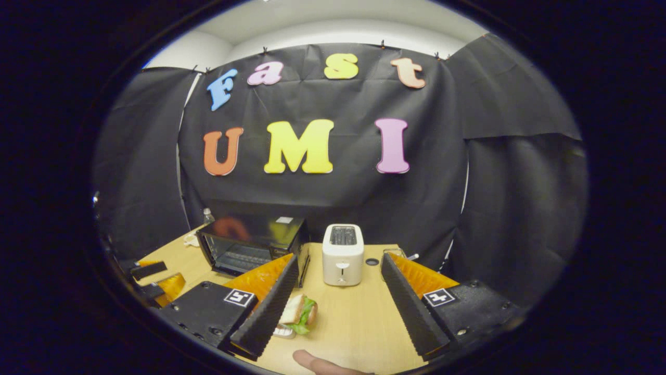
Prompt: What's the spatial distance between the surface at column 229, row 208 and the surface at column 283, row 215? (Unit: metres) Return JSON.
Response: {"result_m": 0.348}

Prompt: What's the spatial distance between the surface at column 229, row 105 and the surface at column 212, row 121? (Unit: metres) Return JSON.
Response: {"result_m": 0.163}

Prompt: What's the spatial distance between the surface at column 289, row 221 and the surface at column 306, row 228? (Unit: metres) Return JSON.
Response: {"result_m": 0.076}

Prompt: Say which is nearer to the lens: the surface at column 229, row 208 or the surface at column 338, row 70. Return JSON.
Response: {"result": "surface at column 338, row 70"}

